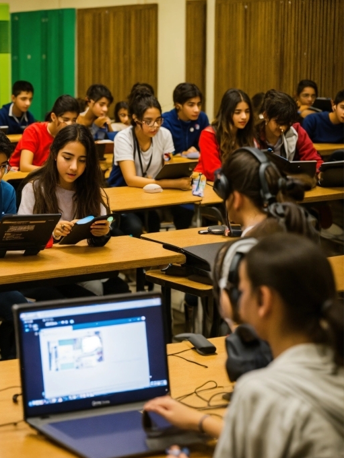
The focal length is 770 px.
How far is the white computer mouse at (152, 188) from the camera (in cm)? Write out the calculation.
Opposite edges: (142, 188), (162, 188)
Physical span ≈ 12.8 cm
Span in the image = 162 − 142 = 20 px
Distance from the camera = focal length × physical span / span in the image = 770 × 12.8 / 20 = 492.8 cm
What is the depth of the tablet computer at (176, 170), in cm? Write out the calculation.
Opposite edges: (154, 178), (197, 162)
Physical span ≈ 29.8 cm
Span in the image = √((197 − 154)² + (178 − 162)²) = 46 px
Distance from the camera = focal length × physical span / span in the image = 770 × 29.8 / 46 = 498.8 cm
